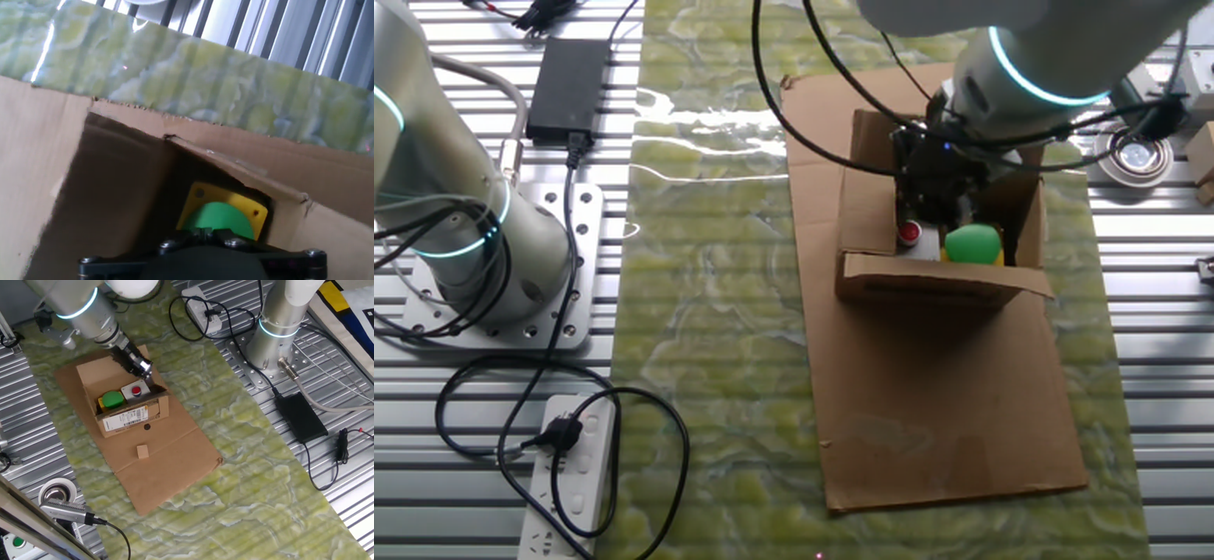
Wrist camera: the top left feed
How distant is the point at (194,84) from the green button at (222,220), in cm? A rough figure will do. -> 17 cm
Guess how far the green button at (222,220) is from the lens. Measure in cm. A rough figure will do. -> 27 cm
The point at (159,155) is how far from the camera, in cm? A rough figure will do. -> 24 cm
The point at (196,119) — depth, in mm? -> 382 mm
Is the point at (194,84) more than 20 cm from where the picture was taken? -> yes
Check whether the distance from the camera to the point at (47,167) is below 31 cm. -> no
